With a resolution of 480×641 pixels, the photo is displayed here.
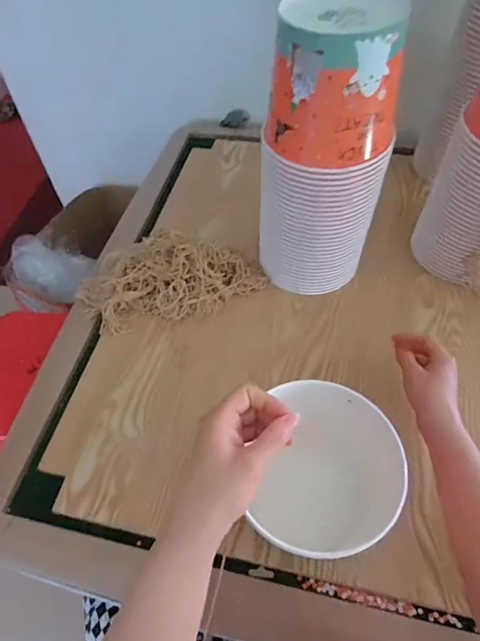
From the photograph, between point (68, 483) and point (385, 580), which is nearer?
point (385, 580)

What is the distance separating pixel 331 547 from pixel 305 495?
59 millimetres

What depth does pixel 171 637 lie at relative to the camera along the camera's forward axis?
0.299m

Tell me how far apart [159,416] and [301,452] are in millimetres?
209

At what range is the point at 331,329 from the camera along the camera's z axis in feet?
2.152

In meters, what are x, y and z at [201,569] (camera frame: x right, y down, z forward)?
(-0.029, 0.186, 0.307)

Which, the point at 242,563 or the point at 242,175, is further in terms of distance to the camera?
the point at 242,175

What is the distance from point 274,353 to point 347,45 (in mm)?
388

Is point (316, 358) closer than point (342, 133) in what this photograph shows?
No

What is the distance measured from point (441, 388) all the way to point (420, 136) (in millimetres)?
599

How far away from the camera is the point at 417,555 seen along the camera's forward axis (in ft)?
1.519

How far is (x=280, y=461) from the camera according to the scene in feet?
1.580

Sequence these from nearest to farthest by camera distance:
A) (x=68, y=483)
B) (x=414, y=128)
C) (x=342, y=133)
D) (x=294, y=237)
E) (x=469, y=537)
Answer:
1. (x=469, y=537)
2. (x=342, y=133)
3. (x=68, y=483)
4. (x=294, y=237)
5. (x=414, y=128)

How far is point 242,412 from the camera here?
1.072ft

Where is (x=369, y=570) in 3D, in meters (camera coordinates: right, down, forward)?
(0.143, 0.277, 0.459)

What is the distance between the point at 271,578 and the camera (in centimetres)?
46.5

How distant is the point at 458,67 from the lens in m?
0.745

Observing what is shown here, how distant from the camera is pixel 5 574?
632 mm

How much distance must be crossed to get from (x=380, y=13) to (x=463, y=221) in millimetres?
307

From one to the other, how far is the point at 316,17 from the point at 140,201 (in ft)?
1.632

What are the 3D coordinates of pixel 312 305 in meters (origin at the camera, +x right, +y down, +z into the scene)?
(0.113, -0.022, 0.658)

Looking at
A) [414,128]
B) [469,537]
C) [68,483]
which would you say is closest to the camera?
[469,537]

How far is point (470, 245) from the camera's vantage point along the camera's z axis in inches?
24.74
